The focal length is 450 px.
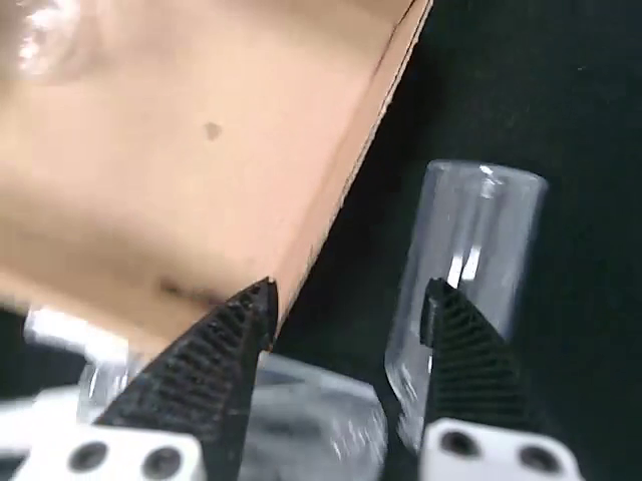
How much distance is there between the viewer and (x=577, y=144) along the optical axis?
0.19 metres

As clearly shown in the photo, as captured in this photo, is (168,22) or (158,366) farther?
(168,22)

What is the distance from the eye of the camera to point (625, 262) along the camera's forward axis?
0.644ft

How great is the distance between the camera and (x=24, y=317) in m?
0.19

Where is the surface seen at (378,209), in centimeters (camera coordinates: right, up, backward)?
(2.6, 1.0, -18.8)

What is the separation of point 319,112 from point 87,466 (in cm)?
14.1

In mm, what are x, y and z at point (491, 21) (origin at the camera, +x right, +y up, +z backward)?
(72, 87, -186)

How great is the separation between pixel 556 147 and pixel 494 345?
0.12 metres

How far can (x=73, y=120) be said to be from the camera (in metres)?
0.18

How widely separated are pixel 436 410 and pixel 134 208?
140 millimetres

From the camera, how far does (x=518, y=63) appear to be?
7.39 inches

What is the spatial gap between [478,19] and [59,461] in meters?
0.20

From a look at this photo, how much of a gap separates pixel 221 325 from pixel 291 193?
0.265 ft

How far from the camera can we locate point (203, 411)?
8.7cm

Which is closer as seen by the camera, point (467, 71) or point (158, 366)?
point (158, 366)

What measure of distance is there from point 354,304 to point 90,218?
11.1 cm

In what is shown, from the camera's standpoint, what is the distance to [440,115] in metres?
0.19

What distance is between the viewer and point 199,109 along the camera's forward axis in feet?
0.59

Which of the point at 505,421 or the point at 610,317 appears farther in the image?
the point at 610,317

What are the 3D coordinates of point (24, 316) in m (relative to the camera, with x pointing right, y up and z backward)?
(-0.119, -0.033, -0.187)

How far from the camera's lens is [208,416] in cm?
8.6
